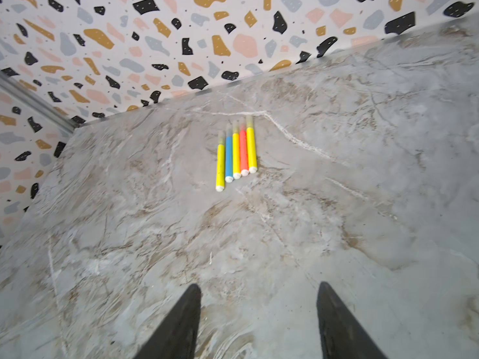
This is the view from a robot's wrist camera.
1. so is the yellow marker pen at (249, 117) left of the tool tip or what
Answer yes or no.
yes
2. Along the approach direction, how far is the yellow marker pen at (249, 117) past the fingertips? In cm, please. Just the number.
40.3
